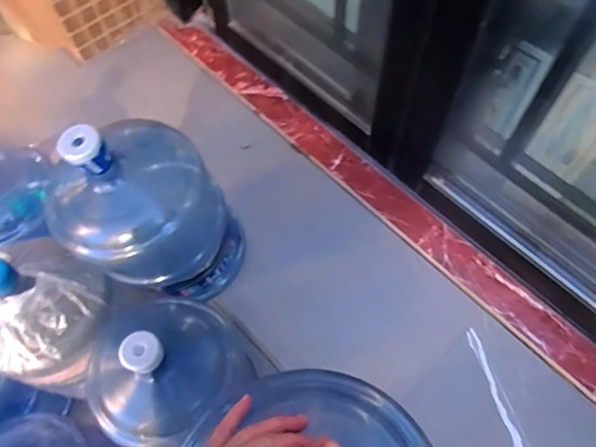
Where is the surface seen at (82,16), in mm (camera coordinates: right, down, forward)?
(-575, -557, 1350)

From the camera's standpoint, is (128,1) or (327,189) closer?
(327,189)

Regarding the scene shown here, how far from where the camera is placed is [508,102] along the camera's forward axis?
3.212 ft

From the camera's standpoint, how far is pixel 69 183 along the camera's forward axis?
0.890 metres

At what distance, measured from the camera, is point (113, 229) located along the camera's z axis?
0.784 meters

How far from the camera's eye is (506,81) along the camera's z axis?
0.950 metres

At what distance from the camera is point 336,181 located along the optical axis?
123.0 centimetres

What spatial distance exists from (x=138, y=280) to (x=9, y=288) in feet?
0.643

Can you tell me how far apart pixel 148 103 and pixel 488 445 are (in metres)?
1.146

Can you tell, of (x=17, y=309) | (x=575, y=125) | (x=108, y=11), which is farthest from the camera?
(x=108, y=11)

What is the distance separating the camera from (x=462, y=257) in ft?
3.639

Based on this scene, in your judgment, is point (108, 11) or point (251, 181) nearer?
point (251, 181)

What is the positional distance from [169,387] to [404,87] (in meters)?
0.725

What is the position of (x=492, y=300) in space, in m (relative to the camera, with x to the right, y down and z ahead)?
(0.434, 0.171, 1.061)

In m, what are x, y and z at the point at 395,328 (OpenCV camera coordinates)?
(0.219, 0.232, 1.067)

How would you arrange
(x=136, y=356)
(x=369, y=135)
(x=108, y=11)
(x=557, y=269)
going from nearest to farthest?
(x=136, y=356)
(x=557, y=269)
(x=369, y=135)
(x=108, y=11)

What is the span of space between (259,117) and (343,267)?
475 millimetres

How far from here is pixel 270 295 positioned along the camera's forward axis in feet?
3.756

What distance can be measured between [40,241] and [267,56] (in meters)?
0.758

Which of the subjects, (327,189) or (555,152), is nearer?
(555,152)

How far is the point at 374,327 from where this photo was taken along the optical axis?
107.8cm

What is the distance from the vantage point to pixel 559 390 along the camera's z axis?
98.0cm

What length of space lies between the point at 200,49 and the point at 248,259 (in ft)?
2.211
